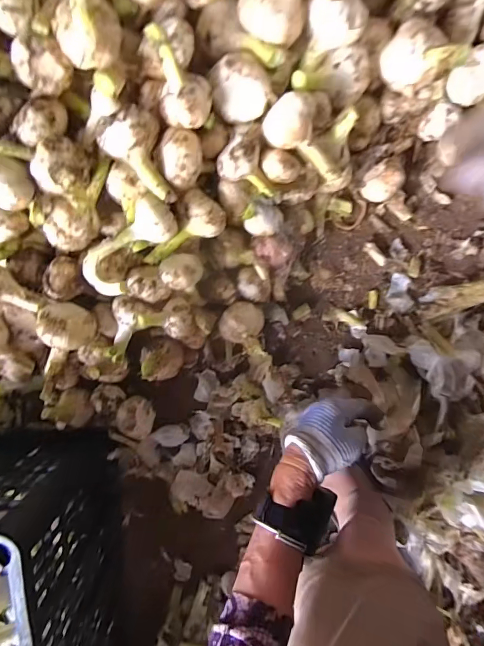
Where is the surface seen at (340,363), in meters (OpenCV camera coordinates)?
(0.141, 0.058, 0.527)

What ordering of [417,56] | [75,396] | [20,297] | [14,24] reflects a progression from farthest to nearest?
[75,396] → [20,297] → [417,56] → [14,24]

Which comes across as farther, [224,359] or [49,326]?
[224,359]

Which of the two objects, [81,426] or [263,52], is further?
[81,426]

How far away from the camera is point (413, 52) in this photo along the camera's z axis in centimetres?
37.2

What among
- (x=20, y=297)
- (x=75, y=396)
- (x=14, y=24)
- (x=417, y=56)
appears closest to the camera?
(x=14, y=24)

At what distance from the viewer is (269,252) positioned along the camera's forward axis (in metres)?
0.466

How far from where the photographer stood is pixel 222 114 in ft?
1.303

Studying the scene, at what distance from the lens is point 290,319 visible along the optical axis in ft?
1.711

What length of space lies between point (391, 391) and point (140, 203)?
1.286ft

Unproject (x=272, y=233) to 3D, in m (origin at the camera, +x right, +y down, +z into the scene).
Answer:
(0.038, -0.113, 0.462)

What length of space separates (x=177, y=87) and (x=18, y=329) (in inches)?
13.30

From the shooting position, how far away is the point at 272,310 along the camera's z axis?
513 mm

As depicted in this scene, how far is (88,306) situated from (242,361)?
0.738ft

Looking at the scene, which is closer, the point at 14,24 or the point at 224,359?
the point at 14,24

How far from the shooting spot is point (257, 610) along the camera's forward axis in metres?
0.327

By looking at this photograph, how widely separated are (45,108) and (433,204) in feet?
1.561

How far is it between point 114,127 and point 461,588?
2.195 feet

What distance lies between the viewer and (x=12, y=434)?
531 millimetres

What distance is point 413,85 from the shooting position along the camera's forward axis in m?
0.399

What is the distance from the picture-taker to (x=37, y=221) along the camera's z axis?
1.330 ft

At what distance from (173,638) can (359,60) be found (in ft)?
2.676

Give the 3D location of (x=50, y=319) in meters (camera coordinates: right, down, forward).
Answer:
(-0.223, -0.004, 0.428)
